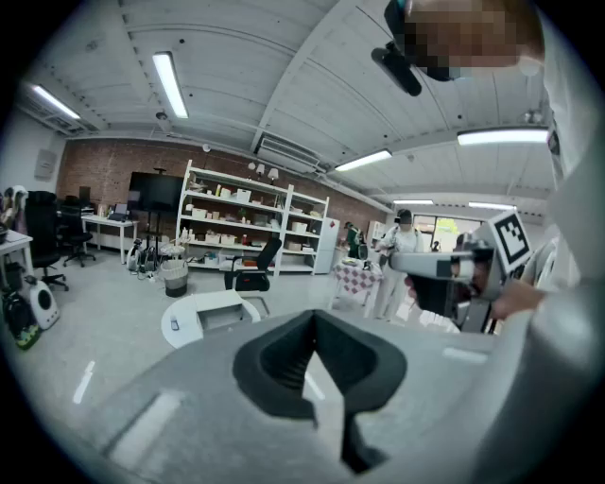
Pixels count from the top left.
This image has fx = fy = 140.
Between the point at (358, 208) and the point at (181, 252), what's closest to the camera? the point at (181, 252)
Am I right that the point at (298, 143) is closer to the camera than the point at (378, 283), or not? no
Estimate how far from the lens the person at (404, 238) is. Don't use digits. one hundred forty-seven centimetres
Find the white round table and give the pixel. (214, 318)
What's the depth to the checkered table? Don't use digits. one hundred seventy-two centimetres
